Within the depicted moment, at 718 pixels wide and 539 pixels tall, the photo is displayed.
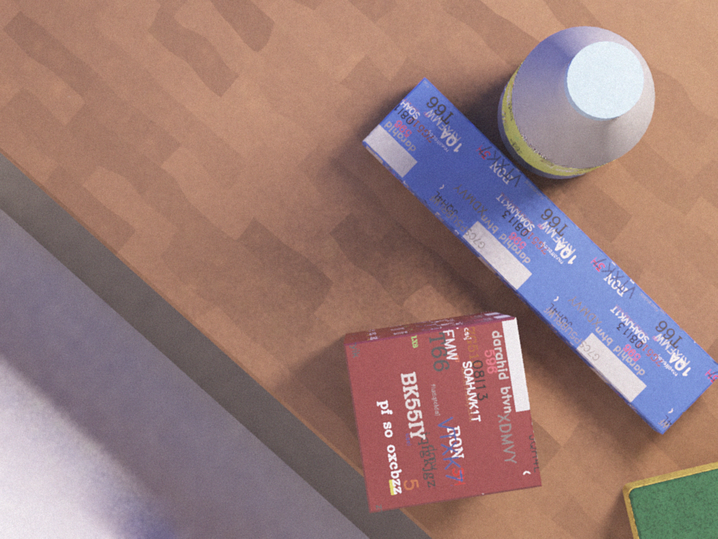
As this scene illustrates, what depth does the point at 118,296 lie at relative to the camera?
2174 mm

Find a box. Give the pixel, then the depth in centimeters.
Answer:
[542,256], 121.1 centimeters

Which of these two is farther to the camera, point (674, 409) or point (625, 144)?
point (674, 409)

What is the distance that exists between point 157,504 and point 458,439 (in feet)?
1.084

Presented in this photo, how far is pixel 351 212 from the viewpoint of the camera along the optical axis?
1.246m

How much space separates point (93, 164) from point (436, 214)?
0.168 m

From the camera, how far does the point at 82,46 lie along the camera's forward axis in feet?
4.090

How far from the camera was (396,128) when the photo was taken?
3.974 ft

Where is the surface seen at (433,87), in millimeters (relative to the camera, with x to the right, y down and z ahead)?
(35, -85, 1211)

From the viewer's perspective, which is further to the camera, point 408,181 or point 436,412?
point 408,181

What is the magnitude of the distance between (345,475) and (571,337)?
979 millimetres

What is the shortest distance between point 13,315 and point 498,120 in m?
0.446

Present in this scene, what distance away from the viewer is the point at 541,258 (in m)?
1.211

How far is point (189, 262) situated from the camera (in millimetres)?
1246

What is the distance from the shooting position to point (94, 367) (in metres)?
1.672

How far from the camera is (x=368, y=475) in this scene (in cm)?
104.8

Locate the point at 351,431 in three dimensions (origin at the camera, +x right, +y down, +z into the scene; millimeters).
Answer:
(-4, 78, 1246)
